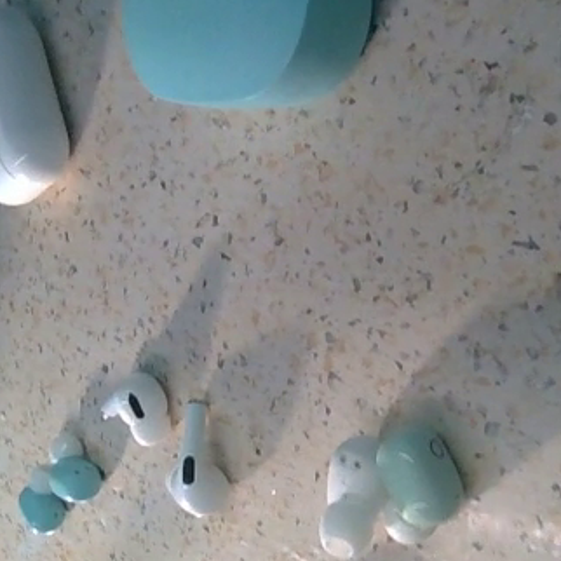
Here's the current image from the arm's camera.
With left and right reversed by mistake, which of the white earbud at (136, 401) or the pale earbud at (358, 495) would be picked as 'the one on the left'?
the pale earbud
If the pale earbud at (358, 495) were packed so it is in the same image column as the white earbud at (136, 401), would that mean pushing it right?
no
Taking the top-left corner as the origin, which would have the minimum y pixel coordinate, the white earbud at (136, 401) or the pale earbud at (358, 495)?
the white earbud
